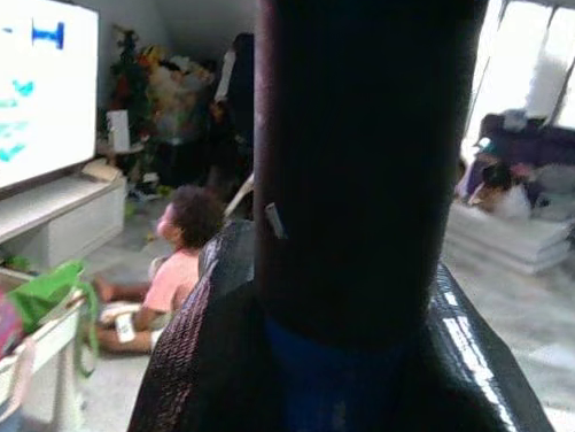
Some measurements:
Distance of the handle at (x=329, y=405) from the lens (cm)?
About 6 centimetres

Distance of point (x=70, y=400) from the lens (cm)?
About 109 centimetres

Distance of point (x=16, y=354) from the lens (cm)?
About 84 centimetres

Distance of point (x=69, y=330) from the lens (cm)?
About 99 centimetres

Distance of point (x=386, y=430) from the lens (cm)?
About 7 centimetres

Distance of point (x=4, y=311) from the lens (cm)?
About 82 centimetres

